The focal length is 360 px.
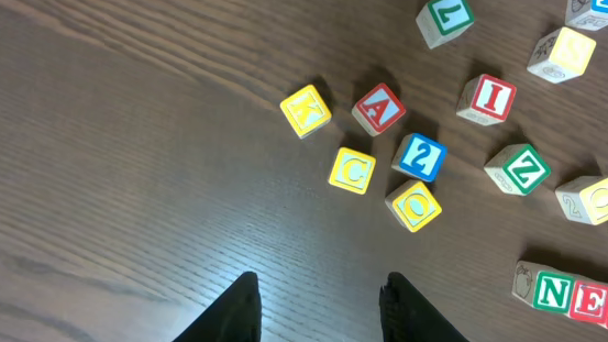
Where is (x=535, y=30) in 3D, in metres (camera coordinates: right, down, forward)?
(0.201, -0.122, 0.298)

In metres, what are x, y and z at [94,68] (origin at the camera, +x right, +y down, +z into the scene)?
(-0.178, -0.087, 0.307)

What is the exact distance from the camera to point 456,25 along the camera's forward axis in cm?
26.9

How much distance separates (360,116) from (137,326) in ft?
0.842

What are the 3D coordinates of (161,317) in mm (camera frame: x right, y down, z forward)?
(-121, 124, 308)

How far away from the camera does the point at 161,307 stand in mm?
308

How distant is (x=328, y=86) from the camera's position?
0.991ft

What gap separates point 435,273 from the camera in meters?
0.302

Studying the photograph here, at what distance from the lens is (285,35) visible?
0.303m

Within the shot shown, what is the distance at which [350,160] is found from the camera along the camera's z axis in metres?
0.272

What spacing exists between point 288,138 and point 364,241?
0.357 ft

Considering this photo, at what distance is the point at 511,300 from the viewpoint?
11.85 inches

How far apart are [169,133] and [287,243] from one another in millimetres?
136

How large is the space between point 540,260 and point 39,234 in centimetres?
43.0

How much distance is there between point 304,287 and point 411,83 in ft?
0.646

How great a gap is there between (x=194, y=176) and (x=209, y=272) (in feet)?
0.269

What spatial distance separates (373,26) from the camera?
0.987 feet

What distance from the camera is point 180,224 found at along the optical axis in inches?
12.06
